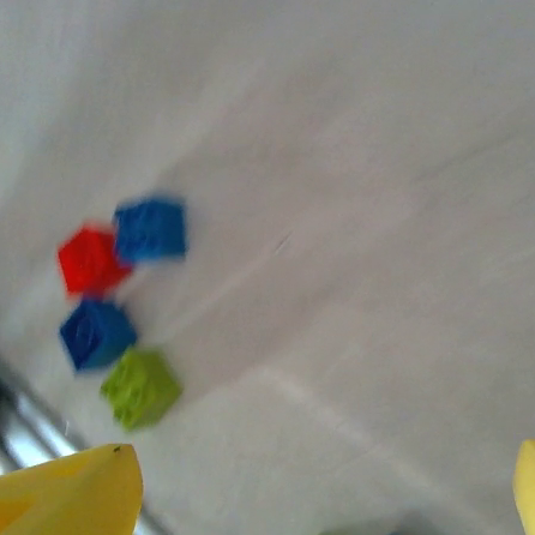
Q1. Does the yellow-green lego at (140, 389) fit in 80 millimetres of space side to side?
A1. yes

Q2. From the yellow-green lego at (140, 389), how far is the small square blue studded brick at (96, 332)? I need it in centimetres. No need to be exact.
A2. It comes to 4 centimetres.

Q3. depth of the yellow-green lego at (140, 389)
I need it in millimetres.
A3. Maybe 238 millimetres.

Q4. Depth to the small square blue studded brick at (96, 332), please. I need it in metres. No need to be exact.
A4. That's 0.26 metres.

